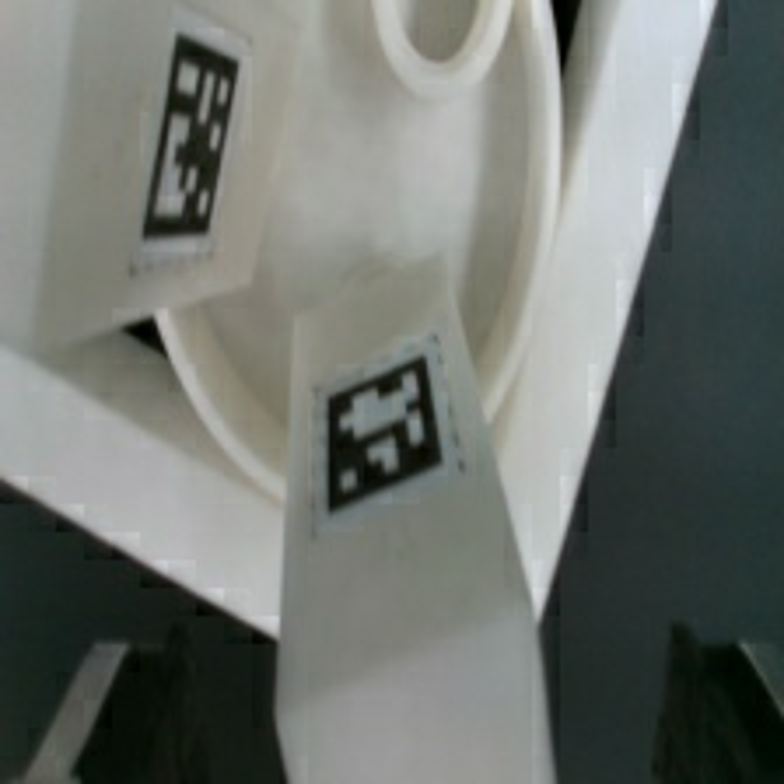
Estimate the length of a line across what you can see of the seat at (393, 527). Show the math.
True size ≈ 3.5 cm
Endpoints: (286, 536), (509, 518)
Apparent size = sqrt((509 - 286)^2 + (536 - 518)^2) = 224 px
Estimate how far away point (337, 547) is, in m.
0.085
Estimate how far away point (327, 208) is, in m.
0.150
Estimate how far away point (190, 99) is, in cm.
9.4
